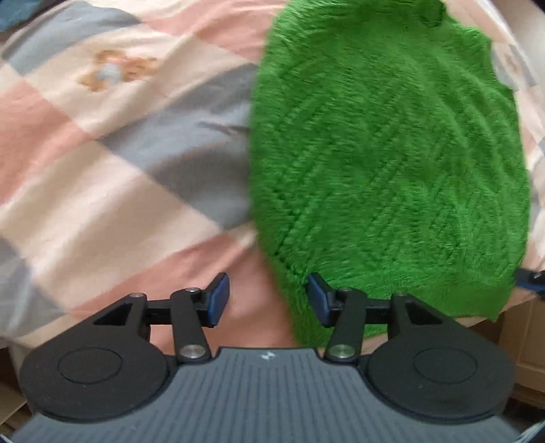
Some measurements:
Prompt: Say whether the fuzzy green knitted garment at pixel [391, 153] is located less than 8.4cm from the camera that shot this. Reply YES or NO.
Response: NO

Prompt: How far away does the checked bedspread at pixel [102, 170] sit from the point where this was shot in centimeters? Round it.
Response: about 15cm

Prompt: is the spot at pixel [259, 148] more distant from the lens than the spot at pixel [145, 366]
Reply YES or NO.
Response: YES

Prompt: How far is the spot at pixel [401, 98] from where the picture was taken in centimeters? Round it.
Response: about 18cm

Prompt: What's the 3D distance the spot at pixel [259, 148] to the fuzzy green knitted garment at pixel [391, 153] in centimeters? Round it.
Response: about 10cm

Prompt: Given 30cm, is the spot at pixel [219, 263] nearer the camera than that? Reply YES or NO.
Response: YES

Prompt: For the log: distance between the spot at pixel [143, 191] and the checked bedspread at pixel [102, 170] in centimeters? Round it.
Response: about 4cm

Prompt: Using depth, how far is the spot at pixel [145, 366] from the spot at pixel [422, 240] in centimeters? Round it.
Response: about 20cm

